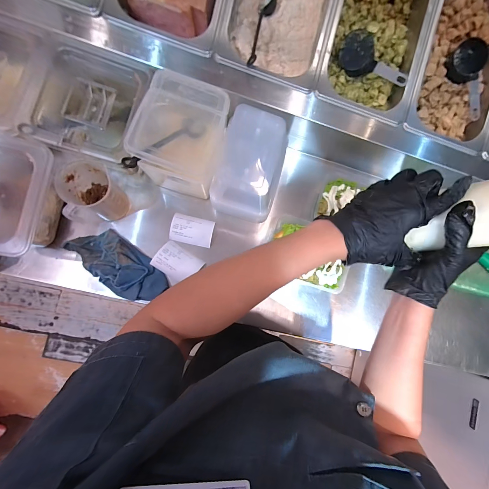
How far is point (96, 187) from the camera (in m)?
0.403
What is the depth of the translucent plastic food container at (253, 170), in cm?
46.3
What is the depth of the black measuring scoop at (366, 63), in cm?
46.3
